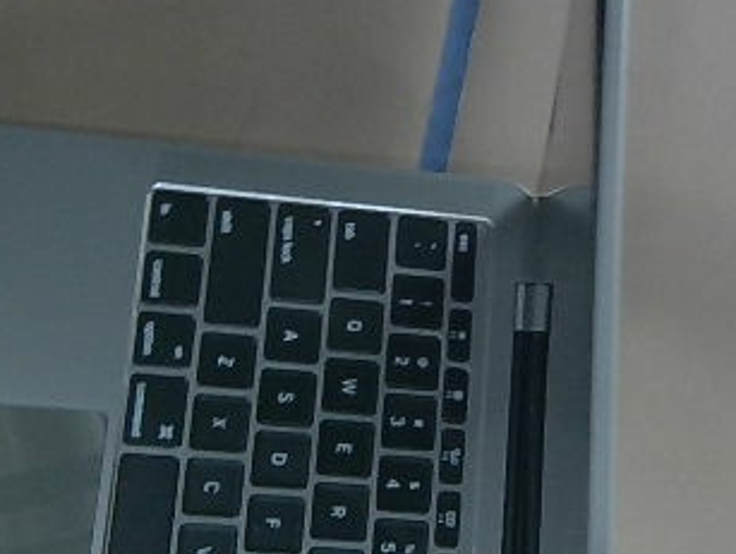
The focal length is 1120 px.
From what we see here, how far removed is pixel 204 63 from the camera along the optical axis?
0.380m

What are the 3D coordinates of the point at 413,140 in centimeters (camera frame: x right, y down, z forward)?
(1.6, -4.7, 38.9)

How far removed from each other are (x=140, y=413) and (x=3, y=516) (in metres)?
0.049

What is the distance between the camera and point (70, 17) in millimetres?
374

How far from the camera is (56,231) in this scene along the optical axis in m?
0.362

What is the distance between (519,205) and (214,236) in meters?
0.104

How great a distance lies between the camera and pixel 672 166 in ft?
1.330

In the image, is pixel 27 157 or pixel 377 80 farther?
pixel 377 80

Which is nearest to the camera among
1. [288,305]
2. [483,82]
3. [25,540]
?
[25,540]

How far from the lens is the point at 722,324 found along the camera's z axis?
40.1 cm

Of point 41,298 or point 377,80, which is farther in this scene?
point 377,80

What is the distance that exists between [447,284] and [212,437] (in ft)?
0.302

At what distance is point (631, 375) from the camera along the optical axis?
0.392 meters

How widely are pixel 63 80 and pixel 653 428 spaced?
23.0 centimetres

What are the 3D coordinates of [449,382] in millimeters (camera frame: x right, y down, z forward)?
(27, 36, 375)

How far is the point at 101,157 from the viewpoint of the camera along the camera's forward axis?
1.210ft

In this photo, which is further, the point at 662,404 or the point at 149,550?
the point at 662,404

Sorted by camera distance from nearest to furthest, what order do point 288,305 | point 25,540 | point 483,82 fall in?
1. point 25,540
2. point 288,305
3. point 483,82

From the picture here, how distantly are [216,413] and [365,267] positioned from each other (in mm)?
68

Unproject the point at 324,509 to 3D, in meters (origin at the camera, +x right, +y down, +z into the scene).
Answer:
(-0.014, 0.075, 0.363)

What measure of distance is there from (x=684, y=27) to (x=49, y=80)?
0.737 feet

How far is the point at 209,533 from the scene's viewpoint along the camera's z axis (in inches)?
14.03

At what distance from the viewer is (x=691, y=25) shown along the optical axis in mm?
414
